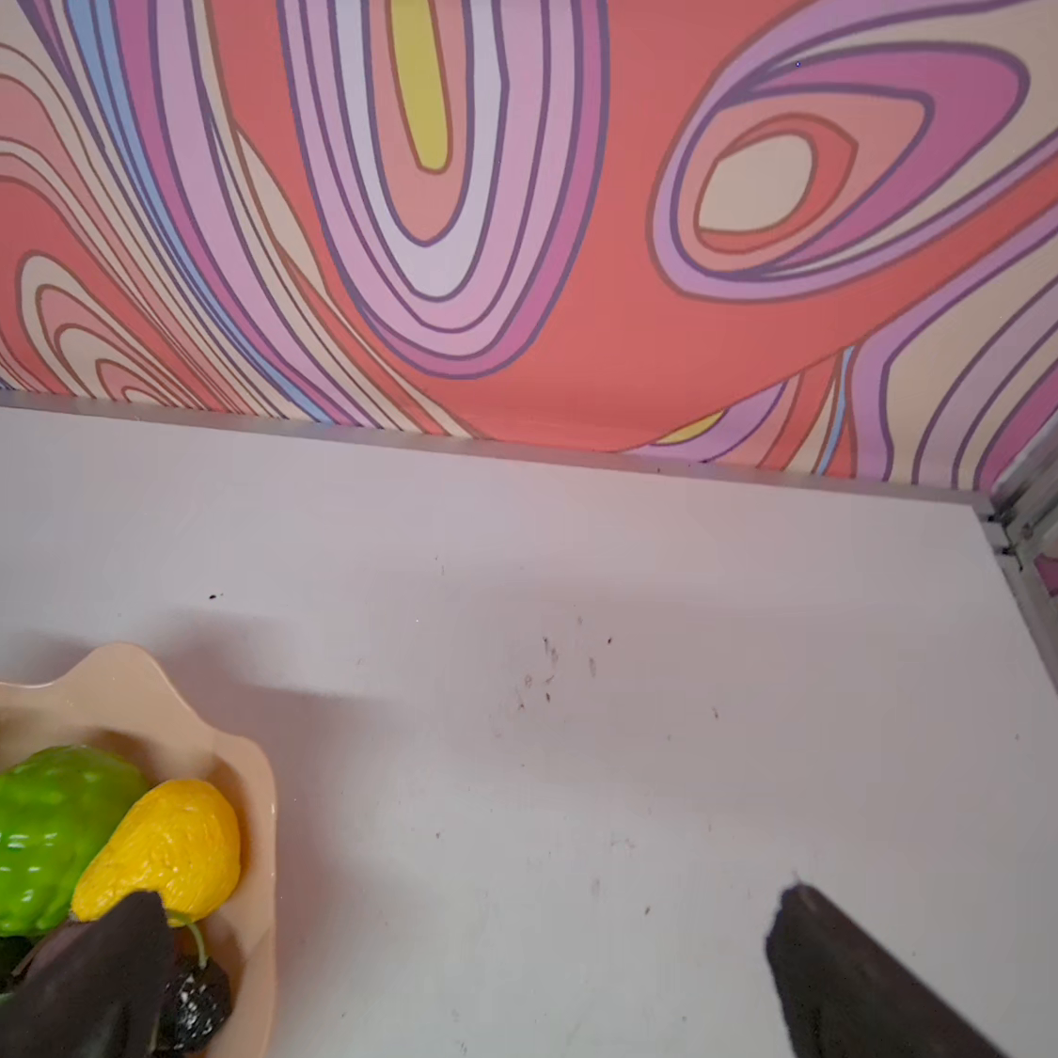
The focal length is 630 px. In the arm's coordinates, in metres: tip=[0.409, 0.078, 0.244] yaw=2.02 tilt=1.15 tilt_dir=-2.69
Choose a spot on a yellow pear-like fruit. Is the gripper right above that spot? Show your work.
Yellow pear-like fruit: at (169, 852)
Going straight down, the gripper lands at: (472, 1045)
Error right in the image ~ -0.116 m
Error up in the image ~ 0.054 m
Image right, in the arm's axes = (cos(yaw), sin(yaw)) = (cos(2.02), sin(2.02)) = (-0.434, 0.901)
Image up, in the arm's axes = (-sin(yaw), cos(yaw)) = (-0.901, -0.434)
Move = error right * image right + error up * image up = -0.116 * (-0.434, 0.901) + 0.054 * (-0.901, -0.434) = (0.002, -0.128) m
Target = tip + move = (0.409, 0.078) + (0.002, -0.128) = (0.411, -0.050) m
Length of the move = sqrt(0.002**2 + (-0.128)**2) = 0.128 m
Lined up (within 0.02 m)? 0.128 >= 0.02, so no
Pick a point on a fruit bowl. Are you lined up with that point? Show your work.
Fruit bowl: at (113, 707)
Going straight down, the gripper lands at: (472, 1045)
Error right in the image ~ -0.179 m
Error up in the image ~ 0.130 m
Image right, in the arm's axes = (cos(yaw), sin(yaw)) = (cos(2.02), sin(2.02)) = (-0.434, 0.901)
Image up, in the arm's axes = (-sin(yaw), cos(yaw)) = (-0.901, -0.434)
Move = error right * image right + error up * image up = -0.179 * (-0.434, 0.901) + 0.130 * (-0.901, -0.434) = (-0.039, -0.218) m
Target = tip + move = (0.409, 0.078) + (-0.039, -0.218) = (0.370, -0.140) m
Length of the move = sqrt((-0.039)**2 + (-0.218)**2) = 0.221 m
Lined up (within 0.02 m)? 0.221 >= 0.02, so no
